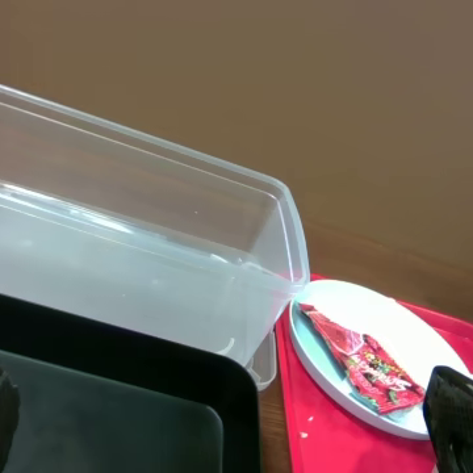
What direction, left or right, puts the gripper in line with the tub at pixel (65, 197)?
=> left
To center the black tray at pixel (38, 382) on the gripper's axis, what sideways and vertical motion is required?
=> left: 12 centimeters / down: 13 centimeters
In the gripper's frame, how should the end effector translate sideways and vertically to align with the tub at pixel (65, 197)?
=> left: 16 centimeters / down: 8 centimeters
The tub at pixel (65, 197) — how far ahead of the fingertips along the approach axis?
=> approx. 34 centimeters
